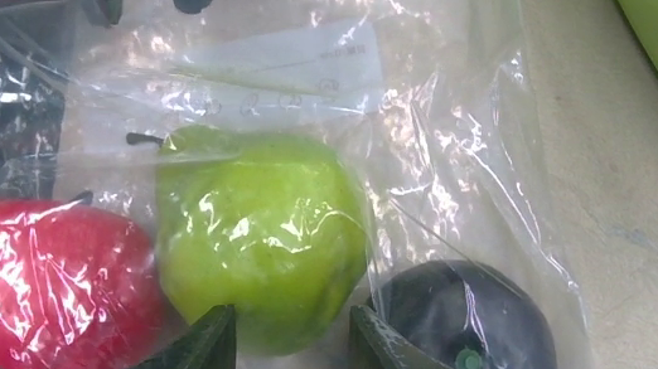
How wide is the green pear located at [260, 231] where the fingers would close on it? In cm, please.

6 cm

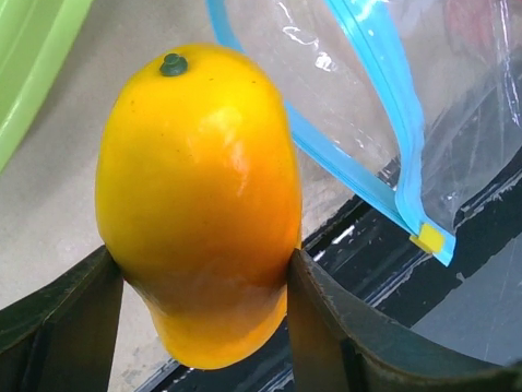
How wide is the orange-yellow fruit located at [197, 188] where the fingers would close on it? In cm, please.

6 cm

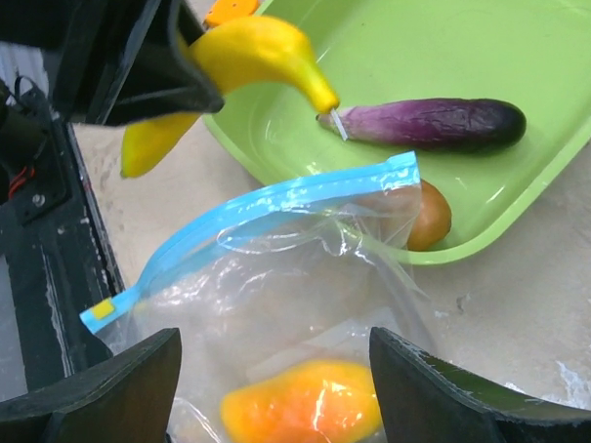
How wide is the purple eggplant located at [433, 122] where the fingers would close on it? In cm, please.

4 cm

